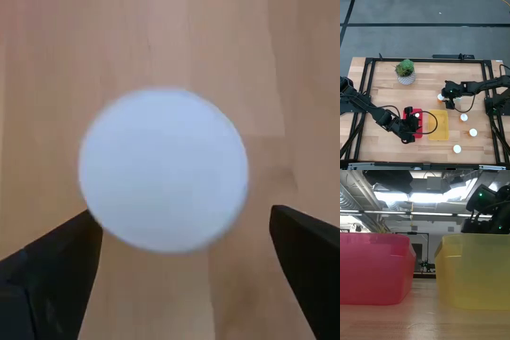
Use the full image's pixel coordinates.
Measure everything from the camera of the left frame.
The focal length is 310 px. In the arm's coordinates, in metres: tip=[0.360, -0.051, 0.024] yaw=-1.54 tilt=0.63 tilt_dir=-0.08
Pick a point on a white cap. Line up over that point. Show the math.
White cap: at (162, 170)
Spot straight below the gripper: (190, 220)
Offset right in the image ≈ -0.013 m
Offset up in the image ≈ 0.010 m
Image right, in the arm's axes = (cos(yaw), sin(yaw)) = (cos(-1.54), sin(-1.54)) = (0.031, -1.000)
Image up, in the arm's axes = (-sin(yaw), cos(yaw)) = (1.000, 0.031)
Move = offset right × image right + offset up × image up = -0.013 × (0.031, -1.000) + 0.010 × (1.000, 0.031) = (0.010, 0.013) m
Target = tip + move = (0.360, -0.051) + (0.010, 0.013) = (0.370, -0.038) m
Distance to move = √(0.010² + 0.013²) = 0.016 m
Already lined up (within 0.02 m)? 0.016 < 0.02, so yes
